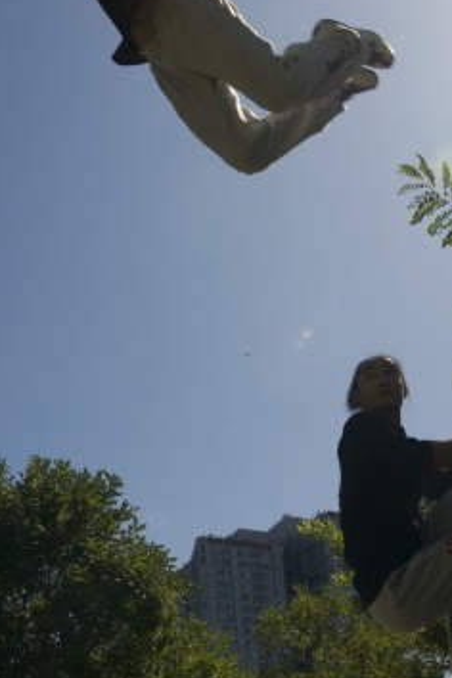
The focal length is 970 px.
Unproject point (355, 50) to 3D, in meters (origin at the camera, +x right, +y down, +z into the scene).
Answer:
(0.65, -1.45, 4.78)

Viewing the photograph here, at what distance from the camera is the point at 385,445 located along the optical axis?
4.14 m

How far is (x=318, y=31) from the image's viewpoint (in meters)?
5.00

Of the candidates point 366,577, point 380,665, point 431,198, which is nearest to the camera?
point 366,577

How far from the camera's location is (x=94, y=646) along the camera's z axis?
25.0 m

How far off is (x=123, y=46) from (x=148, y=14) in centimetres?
23

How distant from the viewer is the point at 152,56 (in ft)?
15.7

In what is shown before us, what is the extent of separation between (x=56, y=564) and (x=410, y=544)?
22505 millimetres

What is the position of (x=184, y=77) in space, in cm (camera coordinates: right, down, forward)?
(-20, -130, 475)

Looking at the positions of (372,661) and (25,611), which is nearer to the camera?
(372,661)

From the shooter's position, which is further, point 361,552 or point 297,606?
point 297,606

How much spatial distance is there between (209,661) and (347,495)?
23.8m

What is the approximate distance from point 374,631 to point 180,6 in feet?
55.4

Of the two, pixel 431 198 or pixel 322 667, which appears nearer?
pixel 431 198

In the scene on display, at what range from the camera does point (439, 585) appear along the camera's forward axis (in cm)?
394

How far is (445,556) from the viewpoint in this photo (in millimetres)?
3918

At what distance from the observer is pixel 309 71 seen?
4.50m

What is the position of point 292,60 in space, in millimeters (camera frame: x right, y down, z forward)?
(311, -1313, 4487)

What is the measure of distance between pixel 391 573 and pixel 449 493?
1.50 feet

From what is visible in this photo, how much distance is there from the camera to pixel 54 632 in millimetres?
24641

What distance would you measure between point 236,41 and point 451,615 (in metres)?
2.80

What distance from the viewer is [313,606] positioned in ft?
69.3

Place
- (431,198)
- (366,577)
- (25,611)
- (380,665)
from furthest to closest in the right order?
1. (25,611)
2. (380,665)
3. (431,198)
4. (366,577)
